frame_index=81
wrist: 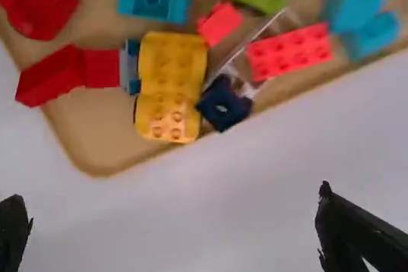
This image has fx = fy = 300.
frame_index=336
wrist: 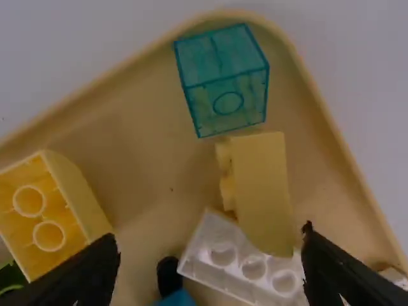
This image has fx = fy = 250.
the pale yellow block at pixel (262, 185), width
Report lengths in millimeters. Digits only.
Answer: 26
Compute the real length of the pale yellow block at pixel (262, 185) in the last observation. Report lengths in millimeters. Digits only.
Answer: 44
